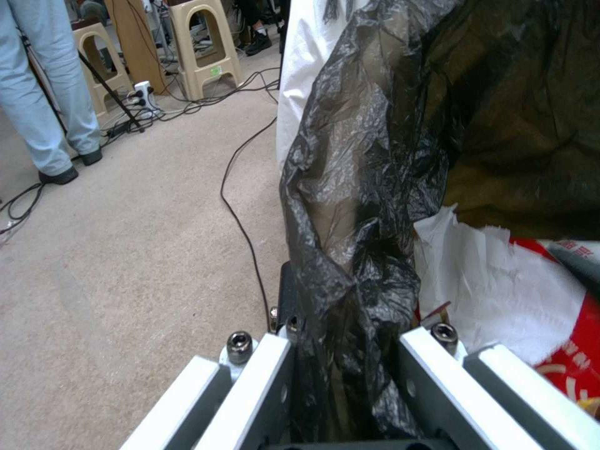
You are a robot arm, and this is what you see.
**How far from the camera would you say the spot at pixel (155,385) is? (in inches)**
23.7 inches

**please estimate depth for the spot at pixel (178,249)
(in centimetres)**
87.8 centimetres

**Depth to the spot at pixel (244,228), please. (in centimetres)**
88.9 centimetres

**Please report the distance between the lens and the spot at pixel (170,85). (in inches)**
80.5 inches

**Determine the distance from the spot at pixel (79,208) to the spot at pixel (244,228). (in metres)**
0.728 metres

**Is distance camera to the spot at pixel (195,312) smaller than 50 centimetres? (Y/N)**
N

